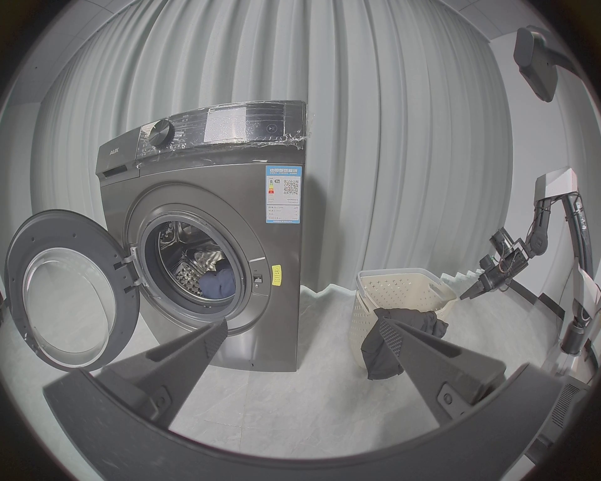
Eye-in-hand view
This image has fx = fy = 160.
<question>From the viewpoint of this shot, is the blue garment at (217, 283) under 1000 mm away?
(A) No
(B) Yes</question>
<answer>B</answer>
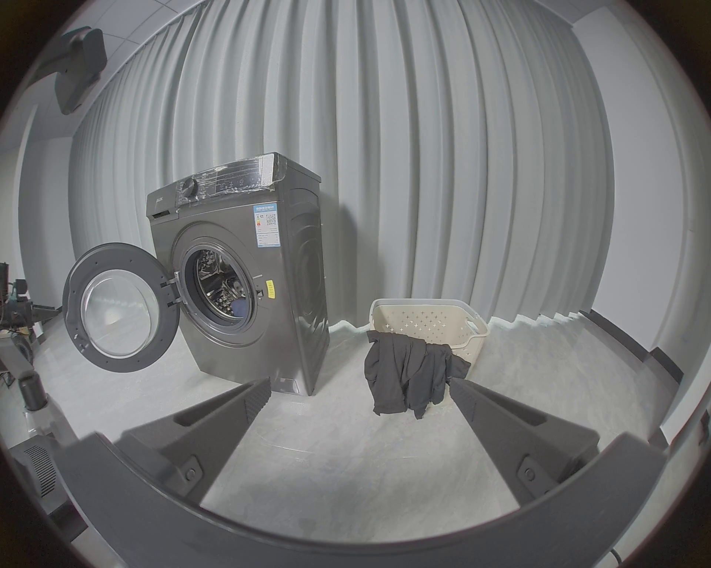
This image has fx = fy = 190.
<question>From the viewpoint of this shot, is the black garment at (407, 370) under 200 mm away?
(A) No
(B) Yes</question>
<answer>A</answer>
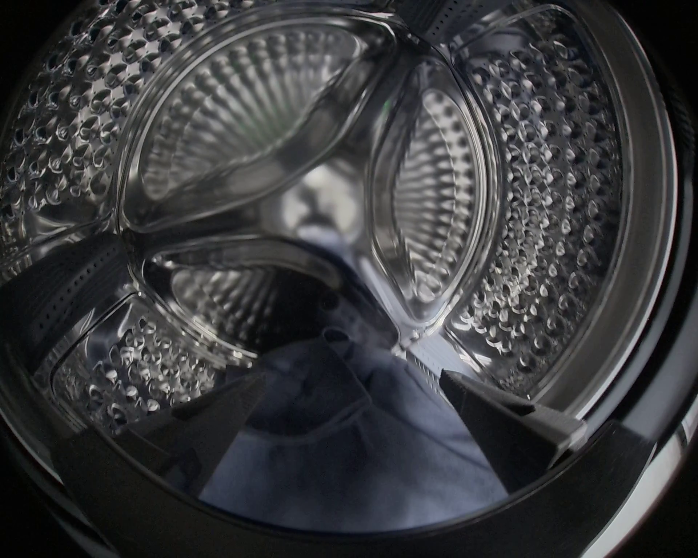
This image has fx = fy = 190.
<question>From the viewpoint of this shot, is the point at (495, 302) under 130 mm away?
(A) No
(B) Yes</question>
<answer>A</answer>
